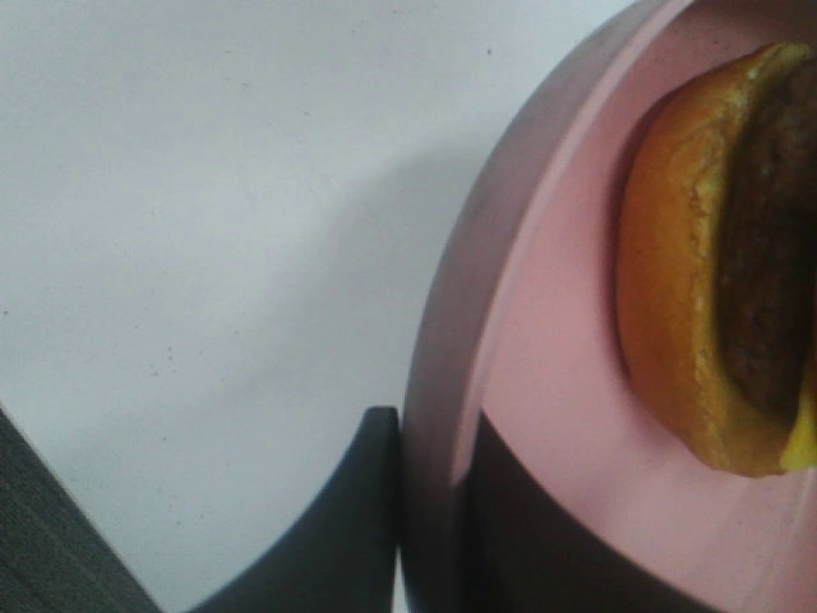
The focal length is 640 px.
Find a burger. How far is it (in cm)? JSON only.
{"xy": [684, 270], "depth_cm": 14.0}
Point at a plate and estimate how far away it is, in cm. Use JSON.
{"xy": [550, 318], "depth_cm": 14.2}
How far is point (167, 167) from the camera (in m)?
0.202
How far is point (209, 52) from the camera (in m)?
0.207
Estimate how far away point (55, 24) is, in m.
0.184
